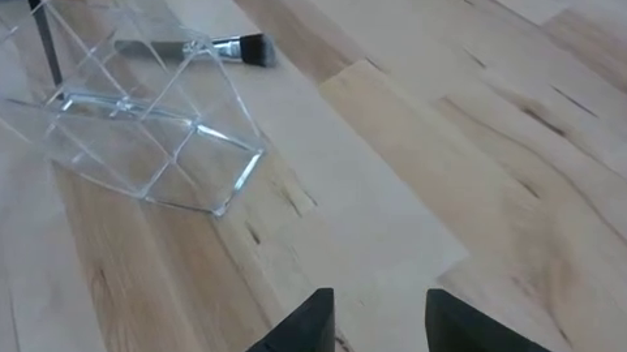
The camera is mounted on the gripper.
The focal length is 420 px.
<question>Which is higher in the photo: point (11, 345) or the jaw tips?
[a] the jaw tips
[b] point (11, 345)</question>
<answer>a</answer>
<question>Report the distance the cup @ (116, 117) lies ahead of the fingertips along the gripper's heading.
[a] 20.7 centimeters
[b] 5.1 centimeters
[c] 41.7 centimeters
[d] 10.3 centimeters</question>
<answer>a</answer>
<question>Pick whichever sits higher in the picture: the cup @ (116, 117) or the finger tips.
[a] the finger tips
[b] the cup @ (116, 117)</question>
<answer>b</answer>
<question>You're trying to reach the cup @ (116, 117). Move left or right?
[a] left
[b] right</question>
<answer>a</answer>
